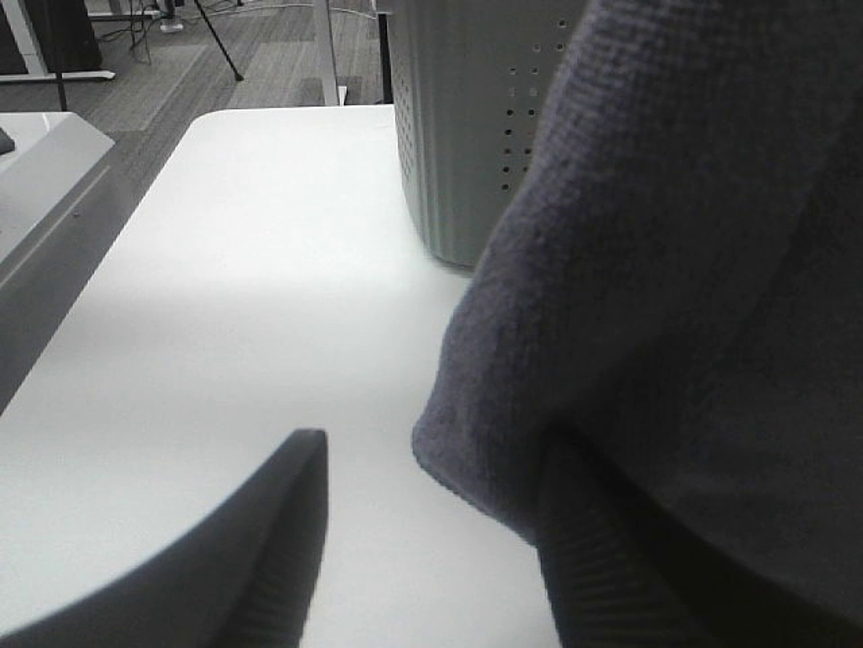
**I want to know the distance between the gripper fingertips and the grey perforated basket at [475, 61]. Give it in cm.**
22.7 cm

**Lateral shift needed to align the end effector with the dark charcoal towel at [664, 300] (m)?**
Right: 0.037 m

